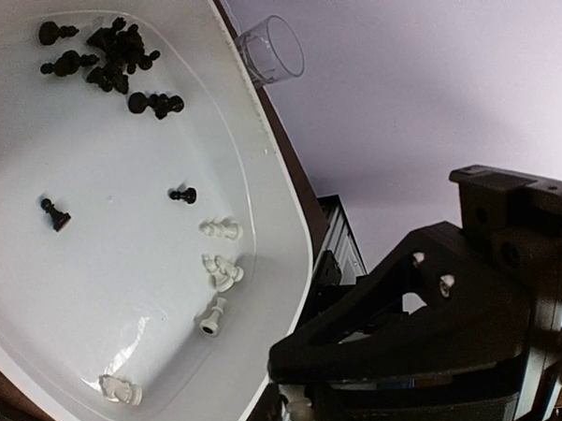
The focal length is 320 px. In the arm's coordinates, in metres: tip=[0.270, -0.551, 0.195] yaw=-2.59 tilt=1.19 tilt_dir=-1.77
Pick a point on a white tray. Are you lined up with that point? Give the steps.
White tray: pixel (95, 298)
Where the gripper would land if lowered vertically: (299, 397)
Gap right in the image ≈ 0.008 m (measured in the arm's xy plane; from this camera angle, the point appears left of the landing spot)
Gap up in the image ≈ 0.037 m
Image right, in the arm's axes = (cos(yaw), sin(yaw)) = (cos(-2.59), sin(-2.59)) = (-0.852, -0.524)
Image up, in the arm's axes = (-sin(yaw), cos(yaw)) = (0.524, -0.852)
Move = gap right × image right + gap up × image up = 0.008 × (-0.852, -0.524) + 0.037 × (0.524, -0.852) = (0.013, -0.036) m
New position = tip + move = (0.270, -0.551) + (0.013, -0.036) = (0.283, -0.587) m
Length of the move = √(0.013² + (-0.036)²) = 0.038 m
Lined up (within 0.02 m)? 0.038 ≥ 0.02, so no
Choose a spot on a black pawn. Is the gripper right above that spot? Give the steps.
Black pawn: pixel (60, 219)
Where the gripper would land if lowered vertically: (299, 397)
Gap right in the image ≈ -0.035 m
Gap up in the image ≈ 0.084 m
Image right, in the arm's axes = (cos(yaw), sin(yaw)) = (cos(-2.59), sin(-2.59)) = (-0.852, -0.524)
Image up, in the arm's axes = (-sin(yaw), cos(yaw)) = (0.524, -0.852)
Move = gap right × image right + gap up × image up = -0.035 × (-0.852, -0.524) + 0.084 × (0.524, -0.852) = (0.074, -0.053) m
New position = tip + move = (0.270, -0.551) + (0.074, -0.053) = (0.344, -0.604) m
Length of the move = √(0.074² + (-0.053)²) = 0.091 m
Lined up (within 0.02 m)? 0.091 ≥ 0.02, so no
